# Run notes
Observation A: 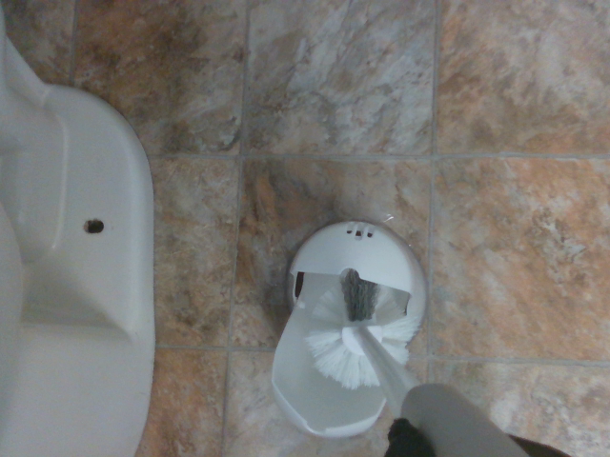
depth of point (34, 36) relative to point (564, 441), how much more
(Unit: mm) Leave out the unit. 115
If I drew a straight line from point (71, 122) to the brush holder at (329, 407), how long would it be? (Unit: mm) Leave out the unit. 408
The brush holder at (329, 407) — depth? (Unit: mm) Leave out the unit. 421
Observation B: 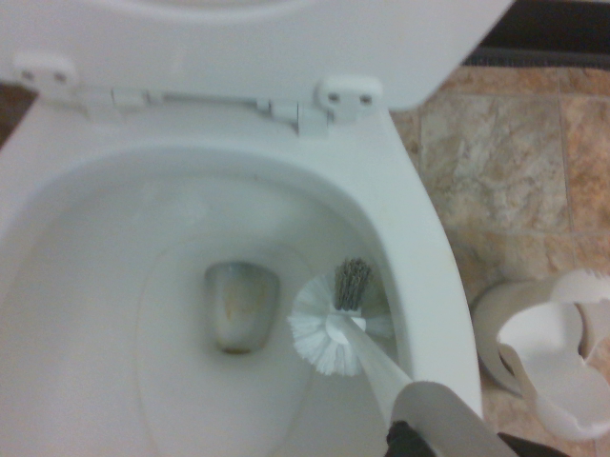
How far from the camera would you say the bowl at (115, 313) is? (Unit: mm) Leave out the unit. 509
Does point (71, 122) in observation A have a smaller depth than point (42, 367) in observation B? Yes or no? no
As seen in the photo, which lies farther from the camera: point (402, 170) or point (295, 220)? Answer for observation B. point (295, 220)
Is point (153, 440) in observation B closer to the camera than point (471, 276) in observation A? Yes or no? yes
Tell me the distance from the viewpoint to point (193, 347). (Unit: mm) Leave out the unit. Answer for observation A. 593
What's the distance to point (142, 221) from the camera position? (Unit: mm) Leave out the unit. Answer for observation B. 494
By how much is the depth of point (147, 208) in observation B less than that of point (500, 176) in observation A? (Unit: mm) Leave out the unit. 91
